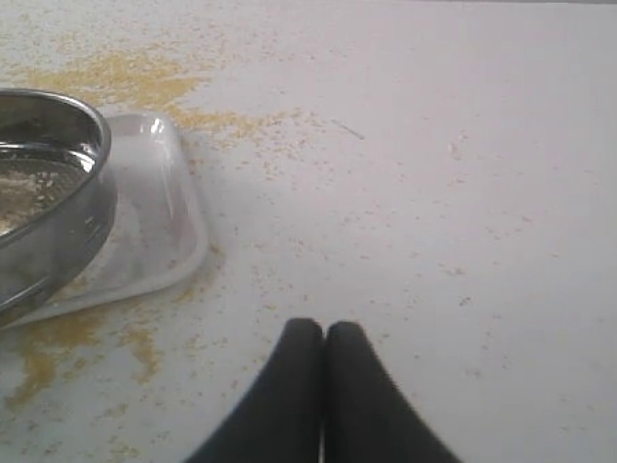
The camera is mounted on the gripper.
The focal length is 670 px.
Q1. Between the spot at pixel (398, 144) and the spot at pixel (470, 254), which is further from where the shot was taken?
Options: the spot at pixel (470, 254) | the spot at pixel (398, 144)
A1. the spot at pixel (398, 144)

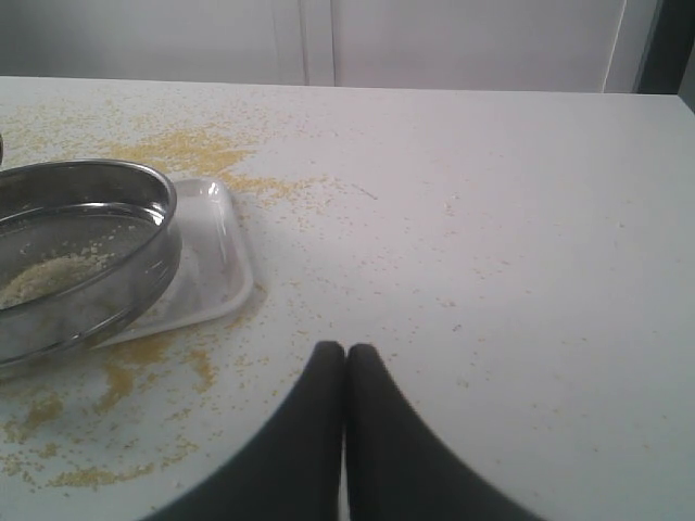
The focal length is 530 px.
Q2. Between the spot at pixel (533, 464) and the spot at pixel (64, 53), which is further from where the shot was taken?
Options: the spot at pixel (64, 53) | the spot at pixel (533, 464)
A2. the spot at pixel (64, 53)

